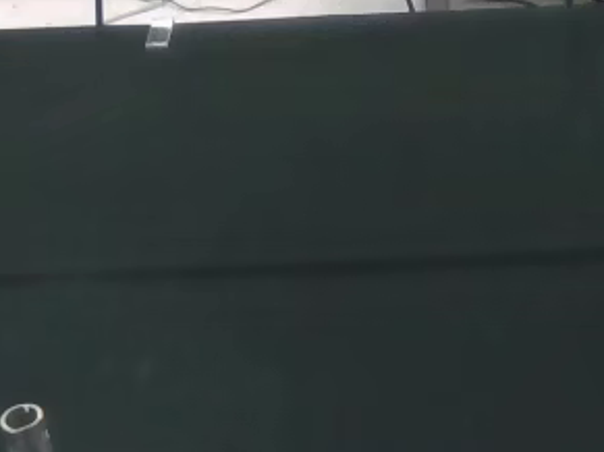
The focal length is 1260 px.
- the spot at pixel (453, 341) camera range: 743mm
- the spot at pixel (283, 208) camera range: 865mm
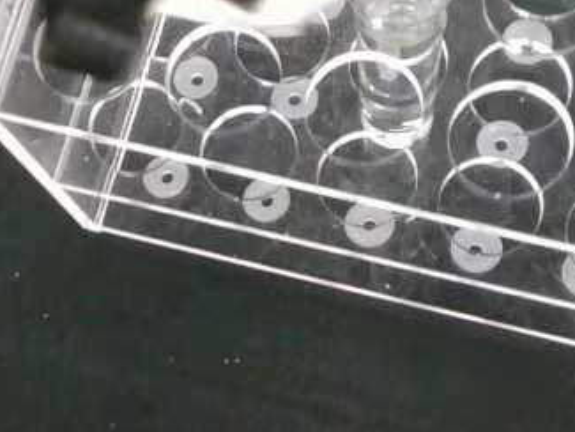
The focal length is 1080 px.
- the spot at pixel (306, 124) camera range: 249mm
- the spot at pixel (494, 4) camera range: 253mm
